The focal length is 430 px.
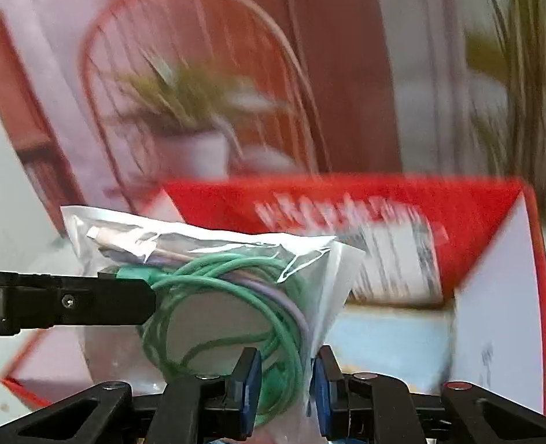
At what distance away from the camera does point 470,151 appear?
522 mm

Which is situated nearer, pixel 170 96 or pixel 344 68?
pixel 344 68

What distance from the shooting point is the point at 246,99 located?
24.10 inches

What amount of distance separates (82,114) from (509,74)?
71.2 centimetres

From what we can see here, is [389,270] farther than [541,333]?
Yes

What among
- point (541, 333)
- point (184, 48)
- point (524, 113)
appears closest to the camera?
point (541, 333)

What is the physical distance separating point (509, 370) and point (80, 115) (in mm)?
800

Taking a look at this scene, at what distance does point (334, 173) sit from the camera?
63.3 cm

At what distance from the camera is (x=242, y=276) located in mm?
154

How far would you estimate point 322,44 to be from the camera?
51.9cm

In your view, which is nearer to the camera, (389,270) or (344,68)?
(389,270)

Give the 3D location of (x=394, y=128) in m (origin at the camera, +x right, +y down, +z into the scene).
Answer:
(0.160, -0.126, 0.552)

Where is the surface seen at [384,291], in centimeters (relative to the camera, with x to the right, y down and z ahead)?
(9.6, 5.9, 36.2)

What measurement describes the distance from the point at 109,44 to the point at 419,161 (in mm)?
517

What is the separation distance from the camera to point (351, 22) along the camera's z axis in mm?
486

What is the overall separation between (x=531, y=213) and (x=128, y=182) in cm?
73.4

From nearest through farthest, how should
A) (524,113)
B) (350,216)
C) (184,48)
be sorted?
(350,216) → (524,113) → (184,48)

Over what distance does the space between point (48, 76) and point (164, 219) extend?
54.9 centimetres

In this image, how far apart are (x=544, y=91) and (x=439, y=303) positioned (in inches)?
11.98

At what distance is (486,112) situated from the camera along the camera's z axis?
0.48m

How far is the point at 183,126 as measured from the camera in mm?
685

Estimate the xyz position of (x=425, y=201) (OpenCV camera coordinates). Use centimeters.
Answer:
(11.1, -1.6, 30.1)

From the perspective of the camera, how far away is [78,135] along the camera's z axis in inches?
31.20
